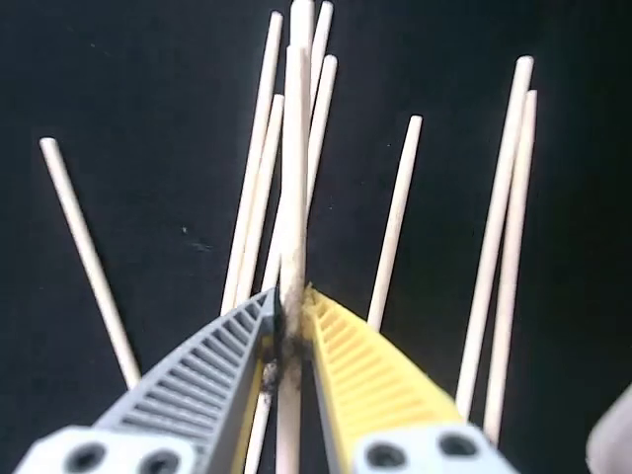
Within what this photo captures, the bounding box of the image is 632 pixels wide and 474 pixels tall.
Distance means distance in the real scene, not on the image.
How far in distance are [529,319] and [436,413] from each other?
0.117 metres

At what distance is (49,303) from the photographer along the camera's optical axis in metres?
0.207

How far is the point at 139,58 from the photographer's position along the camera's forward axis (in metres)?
0.199

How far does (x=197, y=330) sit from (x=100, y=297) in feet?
0.155

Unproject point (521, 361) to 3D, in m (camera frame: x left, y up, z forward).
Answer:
(-0.087, -0.052, 0.181)

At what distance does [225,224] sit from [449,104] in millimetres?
106

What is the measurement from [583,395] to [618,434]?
0.018 m

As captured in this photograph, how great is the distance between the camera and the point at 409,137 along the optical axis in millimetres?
185

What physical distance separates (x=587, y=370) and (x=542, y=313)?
28 millimetres

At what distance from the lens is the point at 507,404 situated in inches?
7.16

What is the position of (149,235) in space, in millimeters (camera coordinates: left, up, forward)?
(69, -2, 200)

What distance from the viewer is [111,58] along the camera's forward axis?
0.659 feet

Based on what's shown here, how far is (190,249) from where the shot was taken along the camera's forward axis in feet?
0.650

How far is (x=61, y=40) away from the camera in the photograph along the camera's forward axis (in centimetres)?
20.4

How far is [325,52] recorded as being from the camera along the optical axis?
7.44 inches

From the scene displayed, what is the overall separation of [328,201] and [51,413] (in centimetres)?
16.0

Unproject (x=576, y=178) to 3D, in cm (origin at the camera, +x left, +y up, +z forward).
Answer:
(-10.7, 2.1, 17.7)

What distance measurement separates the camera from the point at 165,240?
0.655 ft
